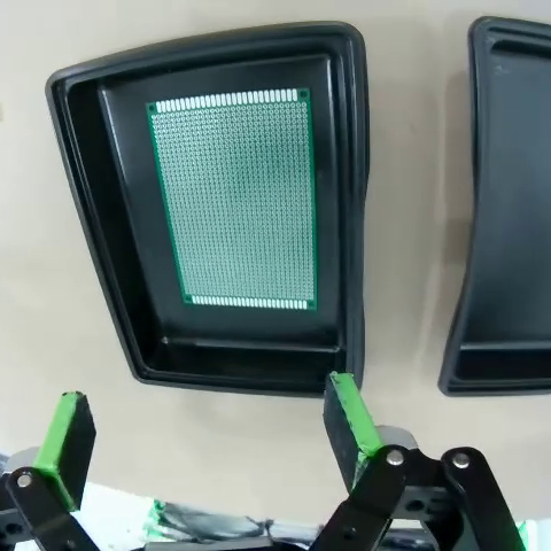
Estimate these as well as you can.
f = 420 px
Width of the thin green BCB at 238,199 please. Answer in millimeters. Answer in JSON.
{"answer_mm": 79}
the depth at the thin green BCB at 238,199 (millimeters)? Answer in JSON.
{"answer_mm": 206}
